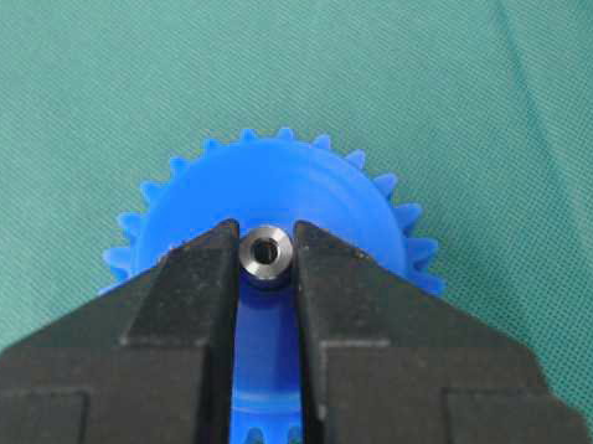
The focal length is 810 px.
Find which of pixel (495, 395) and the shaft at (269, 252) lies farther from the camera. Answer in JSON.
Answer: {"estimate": "shaft at (269, 252)"}
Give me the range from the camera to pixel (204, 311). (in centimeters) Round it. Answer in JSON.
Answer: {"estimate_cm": 11}
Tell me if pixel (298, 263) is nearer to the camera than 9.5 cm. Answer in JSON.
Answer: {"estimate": false}
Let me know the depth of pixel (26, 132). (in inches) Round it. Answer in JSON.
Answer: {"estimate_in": 9}
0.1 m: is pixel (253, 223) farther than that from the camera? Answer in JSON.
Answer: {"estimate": true}
